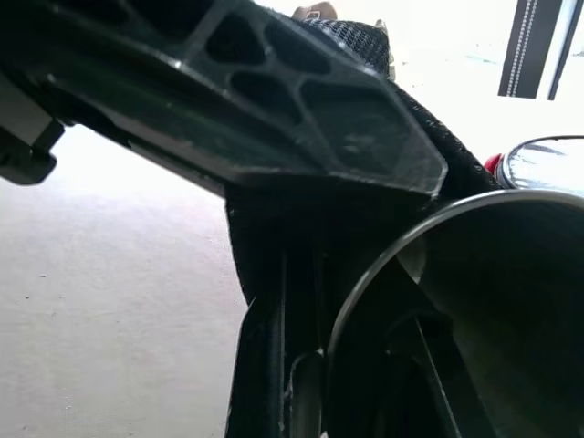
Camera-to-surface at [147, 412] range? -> 0.135 m, roughly.
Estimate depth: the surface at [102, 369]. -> Close to 0.155 m.
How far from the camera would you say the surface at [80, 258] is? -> Looks like 0.229 m.
